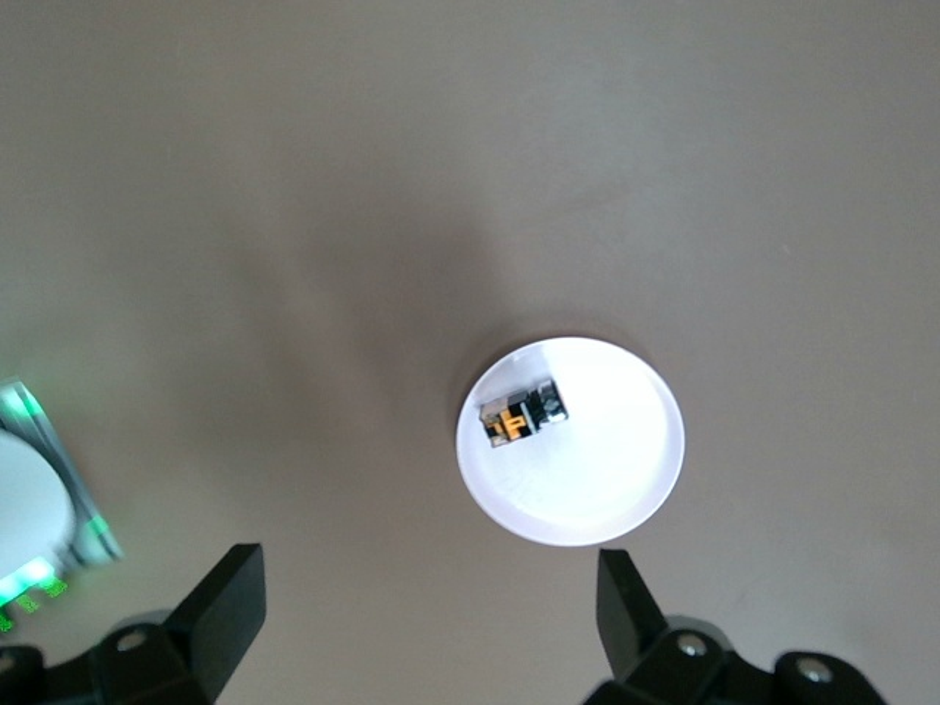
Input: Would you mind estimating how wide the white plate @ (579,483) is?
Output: ~18.7 cm
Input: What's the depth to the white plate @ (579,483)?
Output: ~49.2 cm
